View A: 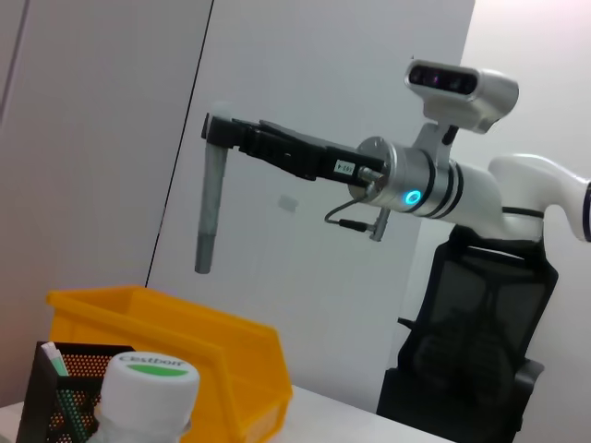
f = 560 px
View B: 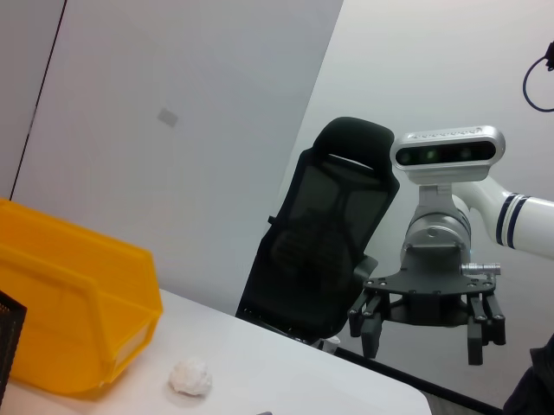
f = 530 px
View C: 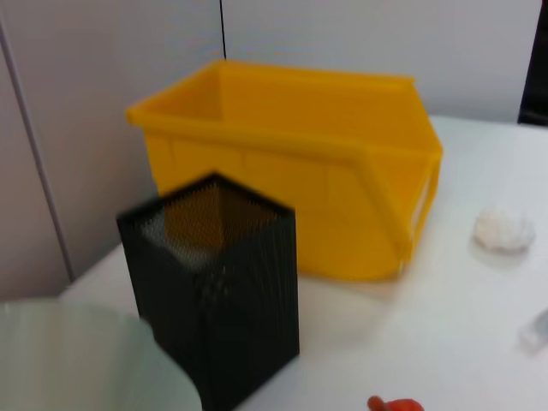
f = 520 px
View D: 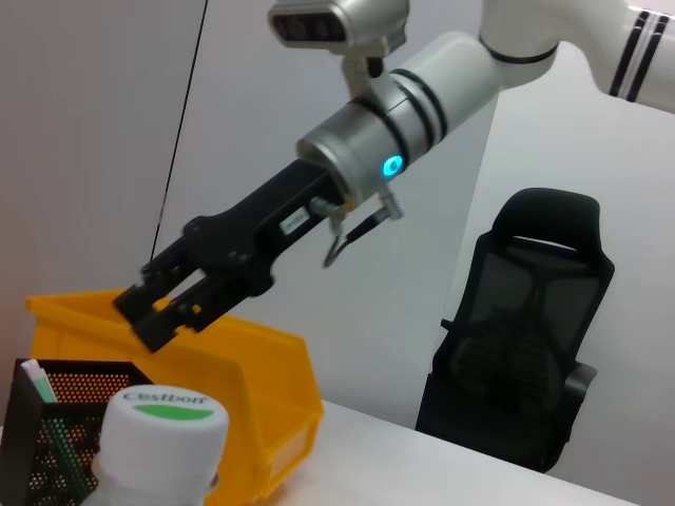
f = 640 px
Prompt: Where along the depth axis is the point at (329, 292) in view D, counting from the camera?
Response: roughly 33.3 inches

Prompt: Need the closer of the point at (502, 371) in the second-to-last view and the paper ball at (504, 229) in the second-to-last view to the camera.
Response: the point at (502, 371) in the second-to-last view

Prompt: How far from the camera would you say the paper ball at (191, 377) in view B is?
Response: roughly 21.9 inches

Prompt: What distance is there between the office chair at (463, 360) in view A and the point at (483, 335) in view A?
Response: roughly 5.0 inches

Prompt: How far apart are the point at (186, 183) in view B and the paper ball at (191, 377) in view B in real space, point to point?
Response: roughly 14.5 inches

